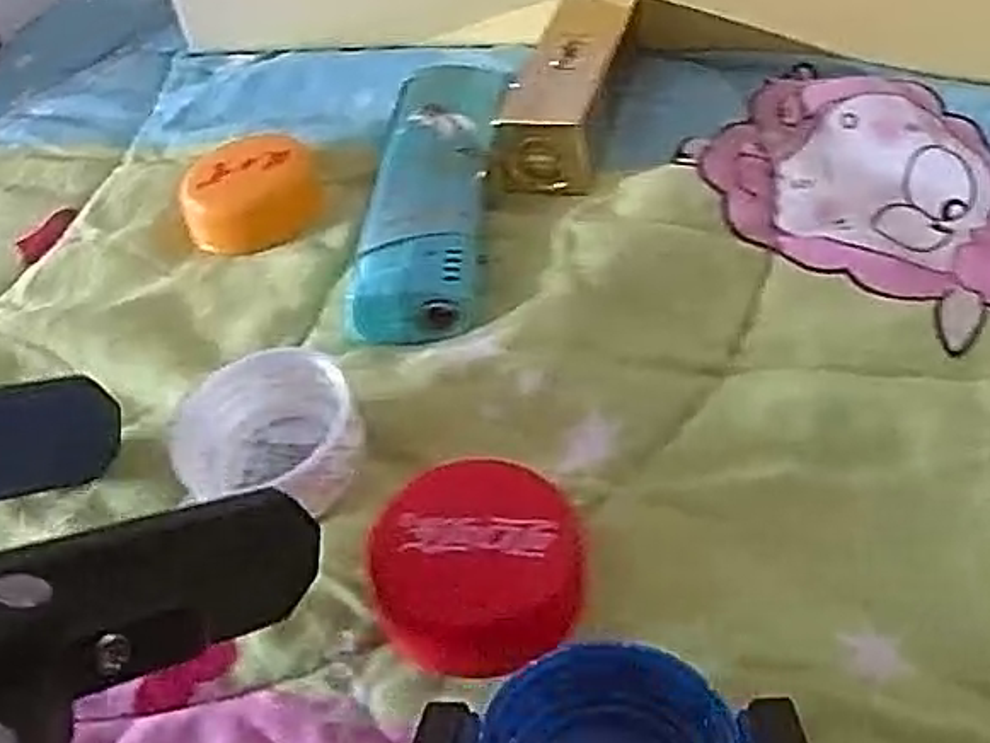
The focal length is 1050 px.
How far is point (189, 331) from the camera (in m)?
0.190
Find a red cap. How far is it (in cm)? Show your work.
Location: (477, 559)
Edge pixels: (475, 459), (475, 677)
Apparent size = 677 - 459 = 218 px
True size: about 3.1 cm
Distance from the camera = focal length * true size / apparent size = 1050 * 3.1 / 218 = 14.9 cm
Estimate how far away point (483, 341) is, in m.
0.174
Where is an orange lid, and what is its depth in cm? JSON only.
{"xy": [251, 190], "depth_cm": 20.1}
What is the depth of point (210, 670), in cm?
14.2
